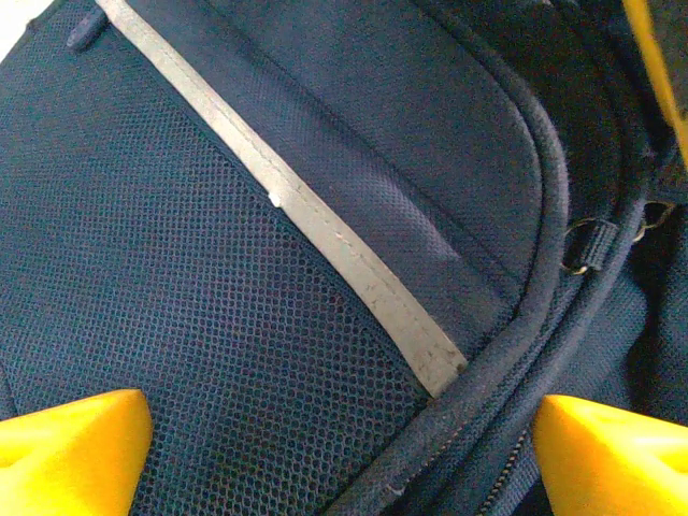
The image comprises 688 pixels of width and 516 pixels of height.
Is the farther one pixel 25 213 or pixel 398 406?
pixel 25 213

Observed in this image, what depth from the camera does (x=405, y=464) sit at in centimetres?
8.4

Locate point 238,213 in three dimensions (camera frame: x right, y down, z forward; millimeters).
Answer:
(-28, -13, 118)

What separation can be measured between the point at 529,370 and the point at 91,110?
6.63 inches

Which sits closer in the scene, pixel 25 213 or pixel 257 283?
pixel 257 283

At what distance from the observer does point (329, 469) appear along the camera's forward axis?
89 mm

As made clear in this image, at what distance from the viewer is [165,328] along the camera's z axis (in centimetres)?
11.7

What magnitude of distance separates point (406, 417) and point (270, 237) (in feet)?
0.18

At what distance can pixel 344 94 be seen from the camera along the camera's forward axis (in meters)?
0.12

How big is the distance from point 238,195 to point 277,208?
0.57 inches

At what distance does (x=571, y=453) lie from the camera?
80 millimetres

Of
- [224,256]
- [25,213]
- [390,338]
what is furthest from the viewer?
[25,213]

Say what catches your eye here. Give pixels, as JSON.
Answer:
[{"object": "mesh", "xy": [161, 323]}]

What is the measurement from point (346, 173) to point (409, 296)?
1.40 inches

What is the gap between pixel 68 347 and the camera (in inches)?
5.05

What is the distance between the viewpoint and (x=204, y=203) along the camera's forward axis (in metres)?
0.12

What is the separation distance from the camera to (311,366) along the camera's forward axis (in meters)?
0.10

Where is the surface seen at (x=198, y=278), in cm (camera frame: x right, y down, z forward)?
(-3.9, 0.5, 11.8)
